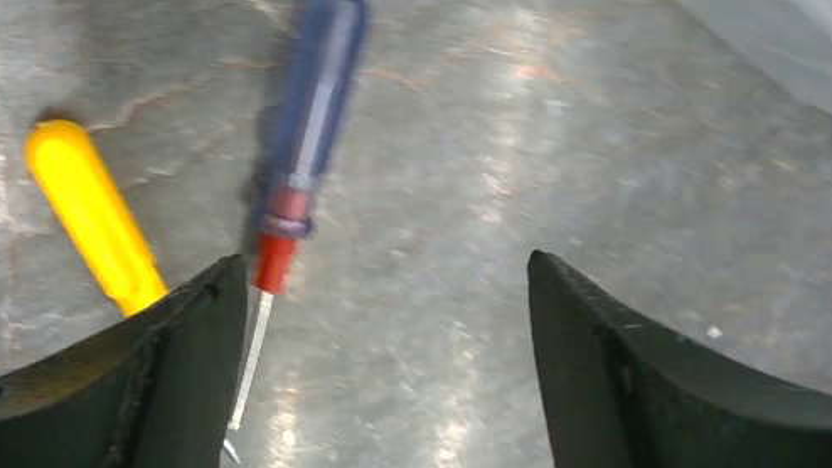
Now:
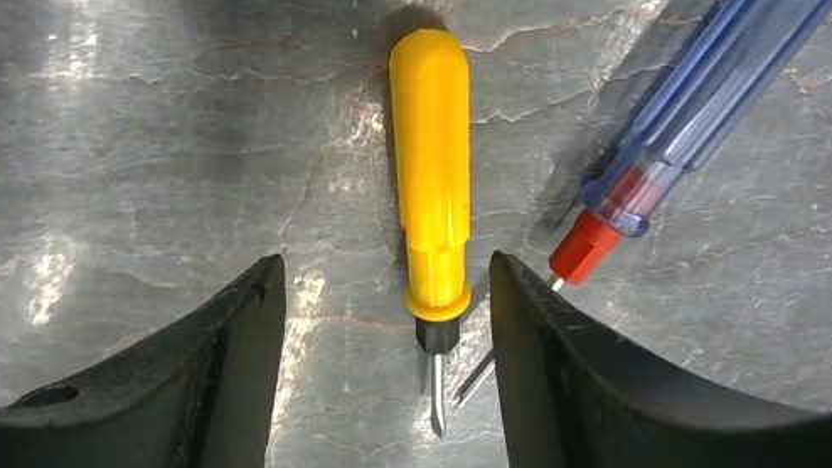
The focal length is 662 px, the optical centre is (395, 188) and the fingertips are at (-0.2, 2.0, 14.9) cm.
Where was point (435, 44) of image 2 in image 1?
[55, 133]
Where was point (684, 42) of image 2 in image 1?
[288, 77]
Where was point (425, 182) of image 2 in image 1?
[92, 243]
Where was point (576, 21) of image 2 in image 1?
[183, 84]
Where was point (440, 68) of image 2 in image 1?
[64, 151]
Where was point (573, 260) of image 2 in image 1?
[265, 272]
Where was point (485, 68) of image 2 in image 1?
[122, 139]
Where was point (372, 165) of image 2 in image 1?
[64, 239]
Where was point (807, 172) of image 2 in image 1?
[460, 149]
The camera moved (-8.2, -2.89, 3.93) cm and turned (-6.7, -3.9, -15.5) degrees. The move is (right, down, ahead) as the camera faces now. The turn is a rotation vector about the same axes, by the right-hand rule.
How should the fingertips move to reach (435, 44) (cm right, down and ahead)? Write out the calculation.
Match in image 1: (55, 133)
Lens distortion: small
Without the rotation = (55, 133) rotated by (6.7, 3.9, 15.5) degrees = (139, -25)
Shift in x = 139 − 435 = -296 px
Pixels from centre = 139 − 395 = -256 px
Depth = (focal length × move right − pixels from centre × move ahead) ÷ shift = (662 × (-8.2) − (-256) × 3.93) ÷ (-296) = (-5428.4 − (-1006.08)) ÷ (-296) = -4422.32 ÷ (-296) = 14.9 cm
Right of the camera = (x − centre x) × depth ÷ focal length = (435 − 395) × 14.9 ÷ 662 = 0.9 cm
Down from the camera = (y − centre y) × depth ÷ focal length = (44 − 188) × 14.9 ÷ 662 = -3.2 cm
From the fingertips = (right, down, depth) − fingertips = (0.9, -3.2, 14.9) − (-0.2, 2.0, 14.9) = (1.1, -5.2, 0.0) cm
Between the fingers? no
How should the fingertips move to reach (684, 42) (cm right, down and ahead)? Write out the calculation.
Match in image 1: (288, 77)
Lens distortion: small
Without the rotation = (288, 77) rotated by (6.7, 3.9, 15.5) degrees = (376, -22)
Shift in x = 376 − 684 = -308 px
Pixels from centre = 376 − 395 = -19 px
Depth = (focal length × move right − pixels from centre × move ahead) ÷ shift = (662 × (-8.2) − (-19) × 3.93) ÷ (-308) = (-5428.4 − (-74.67)) ÷ (-308) = -5353.73 ÷ (-308) = 17.4 cm
Right of the camera = (x − centre x) × depth ÷ focal length = (684 − 395) × 17.4 ÷ 662 = 7.6 cm
Down from the camera = (y − centre y) × depth ÷ focal length = (42 − 188) × 17.4 ÷ 662 = -3.8 cm
From the fingertips = (right, down, depth) − fingertips = (7.6, -3.8, 17.4) − (-0.2, 2.0, 14.9) = (7.8, -5.8, 2.5) cm
Between the fingers? no
